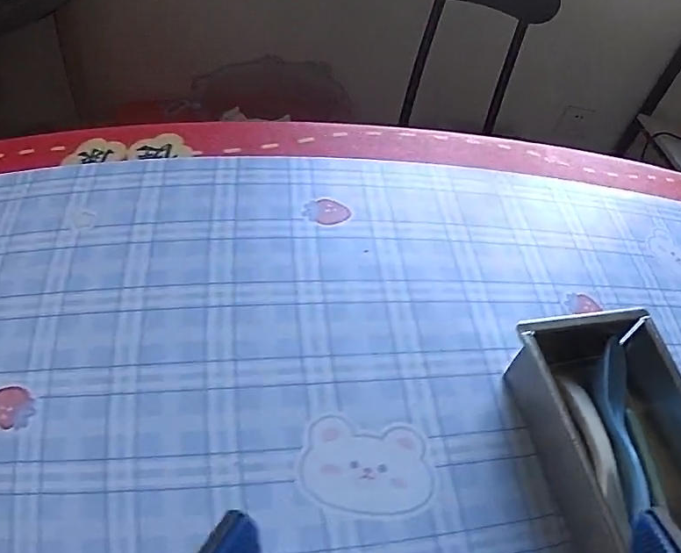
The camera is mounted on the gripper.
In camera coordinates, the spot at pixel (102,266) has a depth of 12.0 inches.
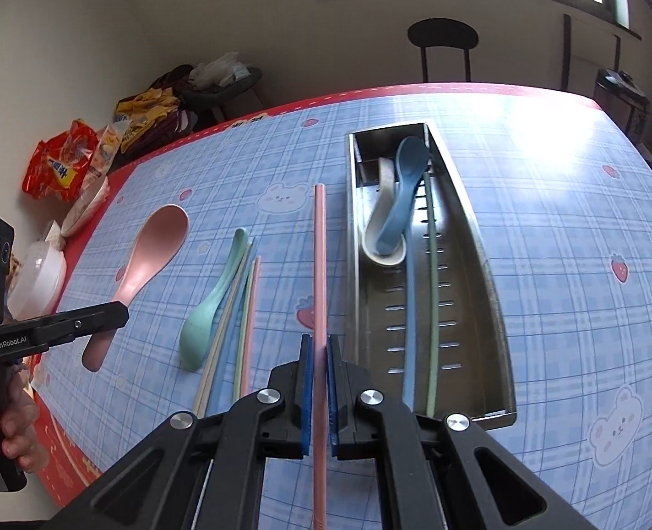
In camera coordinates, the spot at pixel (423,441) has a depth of 2.6 inches.
